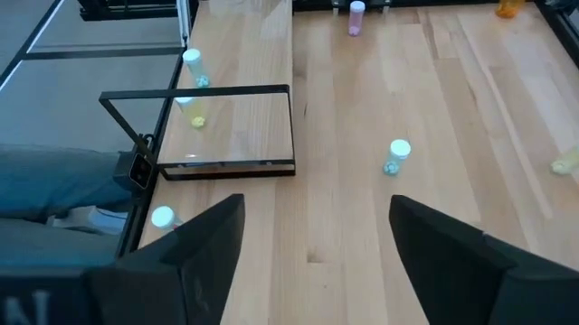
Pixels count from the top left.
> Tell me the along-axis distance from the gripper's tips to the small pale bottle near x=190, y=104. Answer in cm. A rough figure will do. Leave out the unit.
31
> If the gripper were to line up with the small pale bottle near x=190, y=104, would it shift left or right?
left
